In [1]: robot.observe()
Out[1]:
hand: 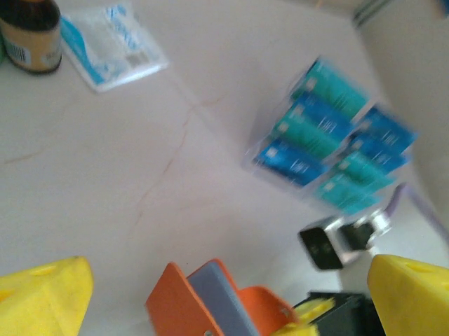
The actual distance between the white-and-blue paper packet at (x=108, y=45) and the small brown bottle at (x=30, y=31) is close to 10 centimetres.
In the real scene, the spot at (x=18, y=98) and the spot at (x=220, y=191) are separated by 22 centimetres, point to point.
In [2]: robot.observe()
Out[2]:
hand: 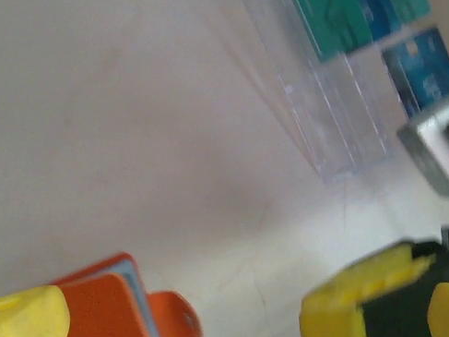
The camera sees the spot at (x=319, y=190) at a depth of 35 centimetres.
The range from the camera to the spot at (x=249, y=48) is 33 centimetres.
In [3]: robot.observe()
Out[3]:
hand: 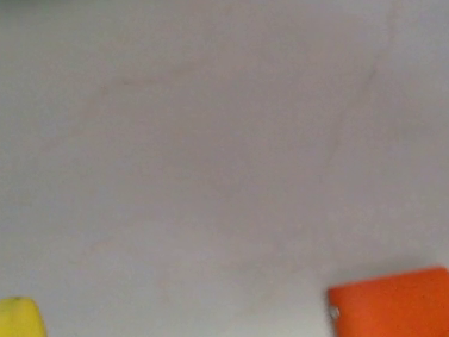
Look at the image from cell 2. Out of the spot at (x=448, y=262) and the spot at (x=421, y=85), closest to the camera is the spot at (x=448, y=262).
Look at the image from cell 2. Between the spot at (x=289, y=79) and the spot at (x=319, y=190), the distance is 11 centimetres.
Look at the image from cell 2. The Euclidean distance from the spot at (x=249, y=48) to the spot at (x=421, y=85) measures 17 centimetres.
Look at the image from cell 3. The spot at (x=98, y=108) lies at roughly 31 centimetres from the camera.
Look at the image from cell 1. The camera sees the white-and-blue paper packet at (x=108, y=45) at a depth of 31 centimetres.
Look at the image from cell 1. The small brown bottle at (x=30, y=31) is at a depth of 22 centimetres.
